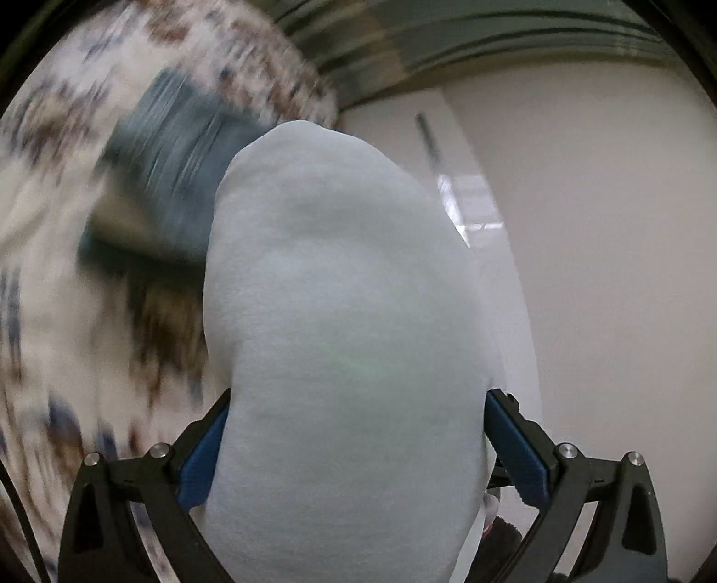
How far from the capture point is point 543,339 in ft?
2.060

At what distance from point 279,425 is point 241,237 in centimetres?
7.8

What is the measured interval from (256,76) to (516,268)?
0.883 meters

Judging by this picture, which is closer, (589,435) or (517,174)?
(589,435)

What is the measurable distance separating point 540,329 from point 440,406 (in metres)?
0.716

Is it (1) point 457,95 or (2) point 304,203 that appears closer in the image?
(2) point 304,203

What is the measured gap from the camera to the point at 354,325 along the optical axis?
0.093 meters

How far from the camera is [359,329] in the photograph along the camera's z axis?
92 mm

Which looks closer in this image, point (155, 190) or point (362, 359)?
point (362, 359)

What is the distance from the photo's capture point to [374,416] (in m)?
0.083

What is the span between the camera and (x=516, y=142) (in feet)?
2.632

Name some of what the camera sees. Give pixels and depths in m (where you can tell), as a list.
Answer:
- floral bedspread (61, 317)
- pale blue-grey pants (342, 317): 0.093 m

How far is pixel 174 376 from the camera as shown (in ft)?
0.974

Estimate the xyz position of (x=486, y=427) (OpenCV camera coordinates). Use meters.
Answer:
(0.053, 0.056, 0.098)

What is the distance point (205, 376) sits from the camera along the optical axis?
0.340m

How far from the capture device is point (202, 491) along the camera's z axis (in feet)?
0.214

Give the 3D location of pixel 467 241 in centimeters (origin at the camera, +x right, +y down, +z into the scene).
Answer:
(31.3, -14.6, 76.4)

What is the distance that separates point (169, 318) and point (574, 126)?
4.378ft
